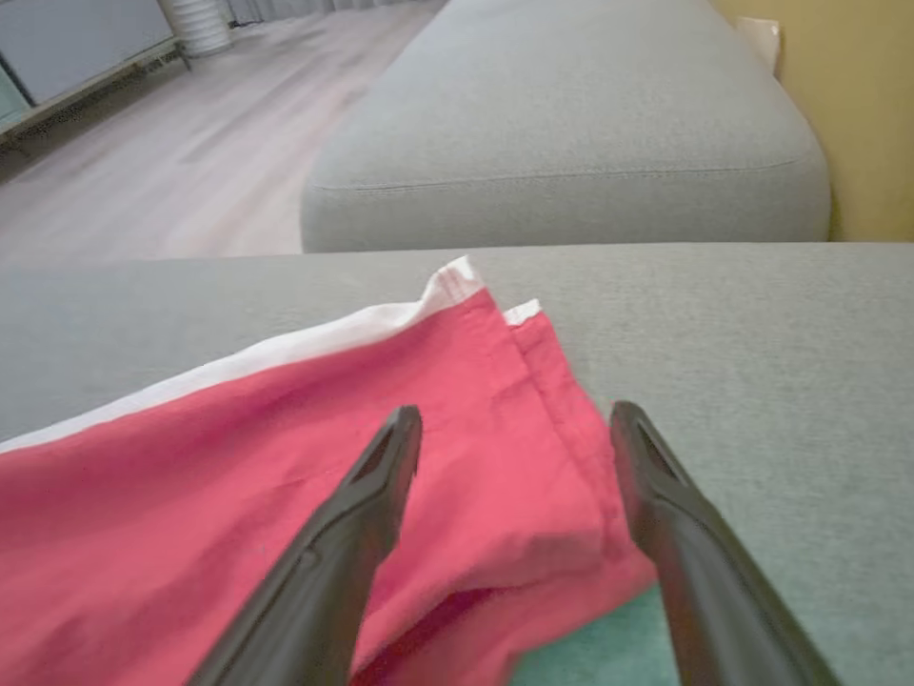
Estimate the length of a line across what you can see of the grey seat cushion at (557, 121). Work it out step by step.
Real span ~ 50.0 cm
Edge pixels: (340, 127), (800, 116)
Span in the image = sqrt((800 - 340)**2 + (127 - 116)**2) = 460 px
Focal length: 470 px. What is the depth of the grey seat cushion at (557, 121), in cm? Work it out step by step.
Distance = focal length * real span / span in the image = 470 * 50.0 / 460 = 51.1 cm
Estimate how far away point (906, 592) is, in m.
0.137
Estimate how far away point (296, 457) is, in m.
0.174
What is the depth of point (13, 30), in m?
1.579
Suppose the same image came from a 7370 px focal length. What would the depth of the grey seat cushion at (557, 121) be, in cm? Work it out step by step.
Distance = focal length * real span / span in the image = 7370 * 50.0 / 460 = 801.1 cm
